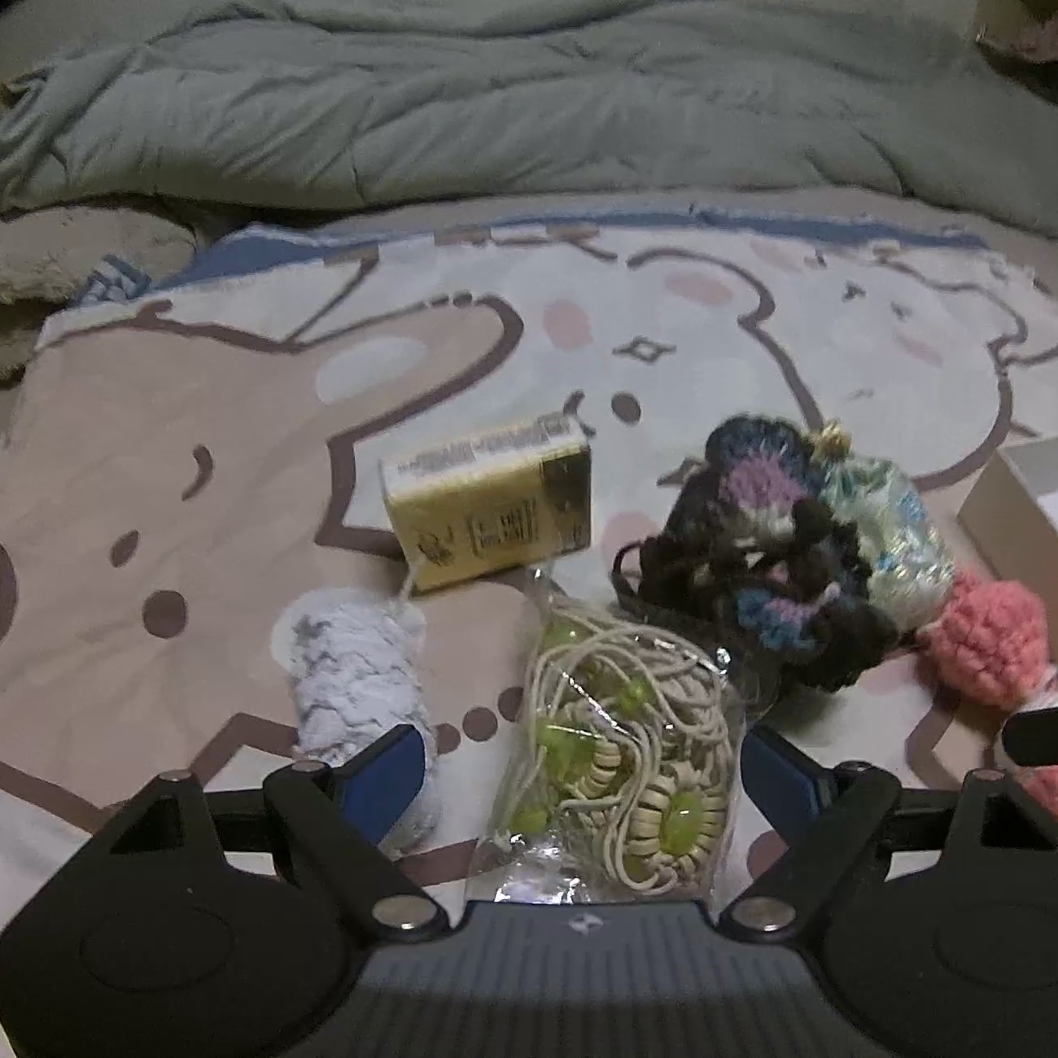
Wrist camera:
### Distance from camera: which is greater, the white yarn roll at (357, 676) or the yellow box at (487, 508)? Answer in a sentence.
Of the pair the white yarn roll at (357, 676) and the yellow box at (487, 508), the one farther out is the yellow box.

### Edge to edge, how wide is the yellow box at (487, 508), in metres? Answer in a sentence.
The span of the yellow box at (487, 508) from edge to edge is 0.072m.

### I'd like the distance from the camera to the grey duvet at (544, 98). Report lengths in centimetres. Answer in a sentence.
The estimated depth of the grey duvet at (544, 98) from the camera is 46.5cm.

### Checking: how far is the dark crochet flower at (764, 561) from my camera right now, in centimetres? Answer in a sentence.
The distance from the camera to the dark crochet flower at (764, 561) is 17.2cm.

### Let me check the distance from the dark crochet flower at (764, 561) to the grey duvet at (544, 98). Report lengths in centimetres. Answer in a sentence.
The real-world distance between the dark crochet flower at (764, 561) and the grey duvet at (544, 98) is approximately 58.4cm.

